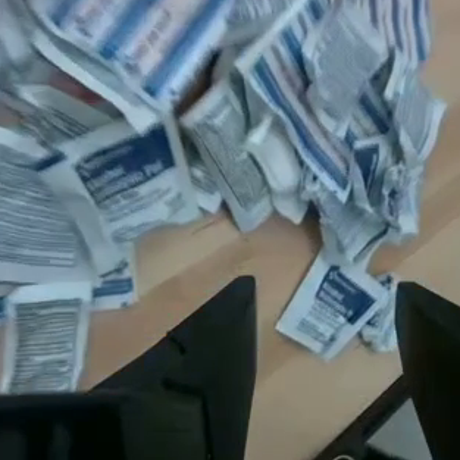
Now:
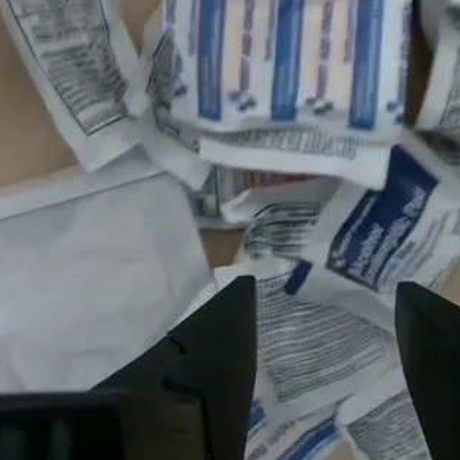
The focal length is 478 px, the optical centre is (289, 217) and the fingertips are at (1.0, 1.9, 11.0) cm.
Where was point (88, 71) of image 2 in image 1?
out of view
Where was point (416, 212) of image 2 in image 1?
[151, 174]
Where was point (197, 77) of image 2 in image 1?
out of view
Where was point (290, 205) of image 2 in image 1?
[67, 118]
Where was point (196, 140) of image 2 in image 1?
[31, 29]
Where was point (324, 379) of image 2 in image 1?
[18, 257]
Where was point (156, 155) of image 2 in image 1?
out of view
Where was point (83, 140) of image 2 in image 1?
out of view
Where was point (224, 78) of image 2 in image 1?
[77, 6]
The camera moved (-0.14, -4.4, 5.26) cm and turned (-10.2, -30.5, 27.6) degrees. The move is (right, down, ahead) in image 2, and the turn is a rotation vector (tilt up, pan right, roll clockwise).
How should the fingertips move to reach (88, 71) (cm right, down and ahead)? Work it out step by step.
Match in image 1: out of view, so can't triangulate
Estimated depth ≈ 11.2 cm
Right of the camera = (x − centre x) × depth / focal length = (88 − 289) × 11.2 / 478 = -4.7 cm
Down from the camera = (y − centre y) × depth / focal length = (71 − 217) × 11.2 / 478 = -3.4 cm
Offset = (right, down, depth) − fingertips = (-4.7, -3.4, 11.2) − (1.0, 1.9, 11.0) = (-5.7, -5.3, 0.2) cm
Between the fingers? no
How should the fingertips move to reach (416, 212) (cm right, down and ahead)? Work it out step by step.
Match in image 1: (151, 174)
Lens distortion: small
Corrected for the turn = (151, 174) rotated by (10.2, 30.5, -27.6) degrees = (377, 97)
Shift in y = 97 − 212 = -115 px
Pixels from centre = 97 − 217 = -120 px
Depth = (focal length × move down − pixels from centre × move ahead) / shift = (478 × (-4.4) − (-120) × 5.26) / (-115) = (-2103.2 − (-631.2)) / (-115) = -1472 / (-115) = 12.8 cm
Right of the camera = (x − centre x) × depth / focal length = (416 − 289) × 12.8 / 478 = 3.4 cm
Down from the camera = (y − centre y) × depth / focal length = (212 − 217) × 12.8 / 478 = -0.1 cm
Offset = (right, down, depth) − fingertips = (3.4, -0.1, 12.8) − (1.0, 1.9, 11.0) = (2.4, -2.0, 1.8) cm
Between the fingers? no
